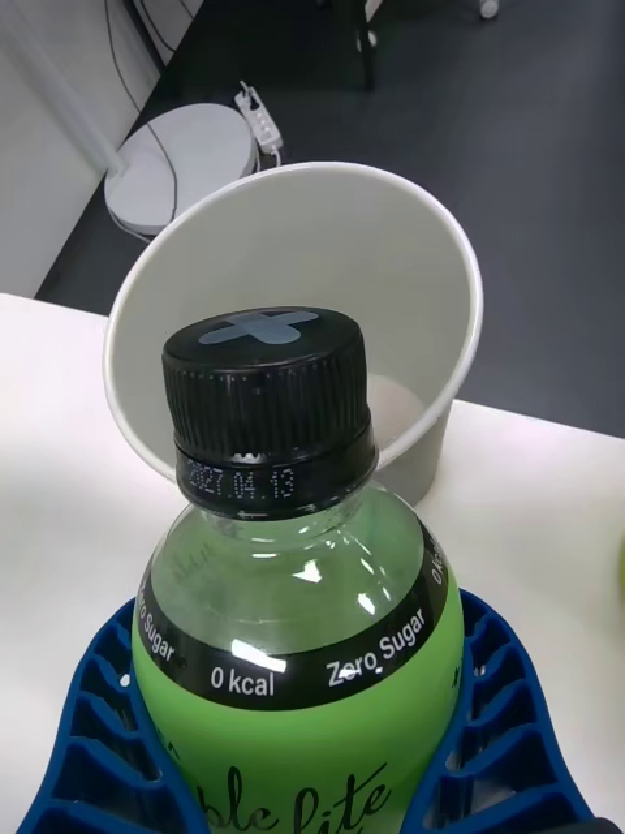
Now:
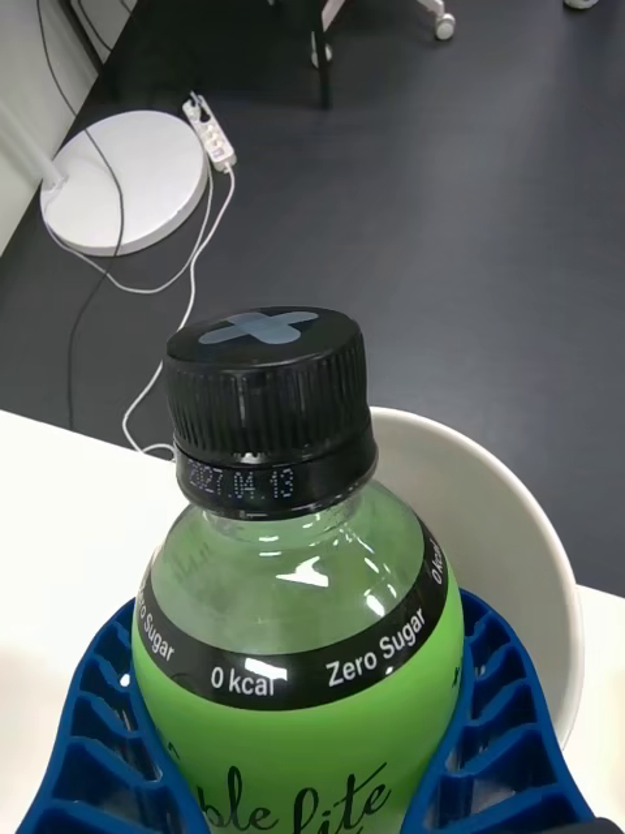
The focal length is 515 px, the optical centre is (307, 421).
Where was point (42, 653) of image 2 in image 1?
[62, 497]
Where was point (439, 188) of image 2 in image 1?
[479, 158]
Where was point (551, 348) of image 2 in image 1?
[590, 305]
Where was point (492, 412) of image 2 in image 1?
[527, 368]
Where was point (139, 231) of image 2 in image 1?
[191, 209]
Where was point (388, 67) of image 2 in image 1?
[432, 48]
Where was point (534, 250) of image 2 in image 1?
[575, 212]
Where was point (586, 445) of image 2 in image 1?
out of view
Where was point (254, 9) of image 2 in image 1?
[305, 7]
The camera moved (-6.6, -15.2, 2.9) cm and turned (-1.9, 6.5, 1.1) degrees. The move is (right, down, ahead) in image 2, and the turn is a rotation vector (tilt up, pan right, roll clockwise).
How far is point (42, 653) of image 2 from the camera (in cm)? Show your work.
Same point in image 1: (62, 497)
Lens distortion: small
Corrected for the turn = (62, 497) rotated by (1.9, -6.5, -1.1) degrees = (-11, 489)
Shift in y = 489 - 653 = -164 px
Pixels from centre = 489 - 421 = 68 px
Depth = (focal length * move down - pixels from centre * move ahead) / shift = (515 * (-15.2) - 68 * 2.9) / (-164) = (-7828 - 197.2) / (-164) = -8025.2 / (-164) = 48.9 cm
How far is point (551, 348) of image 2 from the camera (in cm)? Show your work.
Same point in image 1: (590, 305)
Lens distortion: small
Corrected for the turn = (590, 305) rotated by (1.9, -6.5, -1.1) degrees = (518, 289)
Shift in y = 289 - 348 = -59 px
Pixels from centre = 289 - 421 = -132 px
Depth = (focal length * move down - pixels from centre * move ahead) / shift = (515 * (-15.2) - (-132) * 2.9) / (-59) = (-7828 - (-382.8)) / (-59) = -7445.2 / (-59) = 126.2 cm
